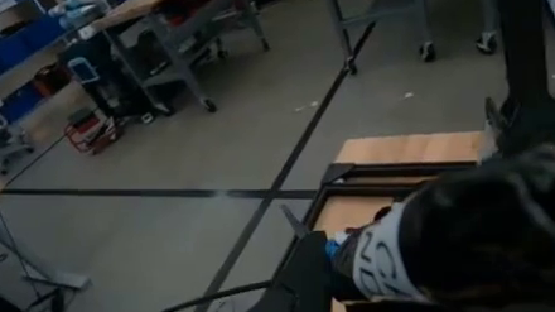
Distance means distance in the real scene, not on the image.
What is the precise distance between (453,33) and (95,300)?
281.7cm

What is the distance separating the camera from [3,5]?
16.499ft

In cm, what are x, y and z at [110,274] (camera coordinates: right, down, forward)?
(-96.4, 68.8, 238.2)

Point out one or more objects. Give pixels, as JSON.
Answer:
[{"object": "glove", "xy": [471, 245]}]

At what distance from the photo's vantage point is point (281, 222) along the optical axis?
6.863 feet

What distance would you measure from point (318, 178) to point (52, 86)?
455.3 centimetres

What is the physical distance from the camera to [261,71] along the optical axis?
3766 mm

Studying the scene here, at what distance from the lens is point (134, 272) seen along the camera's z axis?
7.557 feet

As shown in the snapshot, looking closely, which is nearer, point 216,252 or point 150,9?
point 216,252

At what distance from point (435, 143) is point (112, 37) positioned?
11.079ft

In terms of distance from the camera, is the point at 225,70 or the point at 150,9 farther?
the point at 225,70

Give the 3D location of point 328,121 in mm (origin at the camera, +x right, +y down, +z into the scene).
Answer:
(330, -215, 2616)

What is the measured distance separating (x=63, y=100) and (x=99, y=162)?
2.116 metres

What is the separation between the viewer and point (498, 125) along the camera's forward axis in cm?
56.8

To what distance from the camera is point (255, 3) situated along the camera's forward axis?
5.101 metres

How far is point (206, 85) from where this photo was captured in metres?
4.051

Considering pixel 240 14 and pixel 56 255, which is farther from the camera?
pixel 240 14

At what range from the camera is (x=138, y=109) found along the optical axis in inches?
155.47
